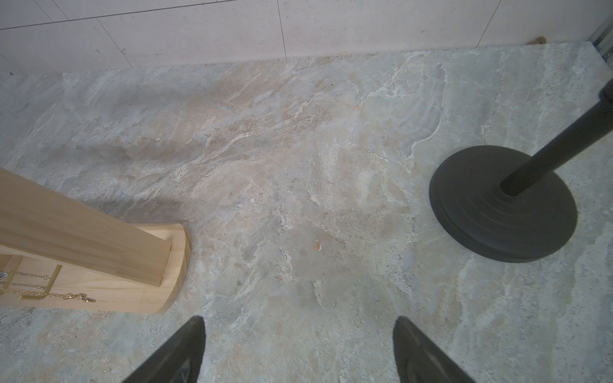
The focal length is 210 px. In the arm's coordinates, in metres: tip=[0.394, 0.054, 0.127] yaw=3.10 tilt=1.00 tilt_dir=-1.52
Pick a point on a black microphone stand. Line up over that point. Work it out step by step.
Black microphone stand: at (500, 205)
Where the gripper would land: (316, 332)
Error right in the picture ≈ 0.173 m
Error up in the picture ≈ 0.094 m
Picture right, in the arm's axes = (cos(yaw), sin(yaw)) = (cos(3.10), sin(3.10)) = (-0.999, 0.042)
Picture up, in the arm's axes = (-sin(yaw), cos(yaw)) = (-0.042, -0.999)
Move = error right × picture right + error up × picture up = 0.173 × (-0.999, 0.042) + 0.094 × (-0.042, -0.999) = (-0.177, -0.087) m
Goal = tip + move = (0.394, 0.054) + (-0.177, -0.087) = (0.217, -0.033) m
Length of the move = √((-0.177)² + (-0.087)²) = 0.197 m
Lined up before moving (within 0.02 m)? 0.197 ≥ 0.02, so no
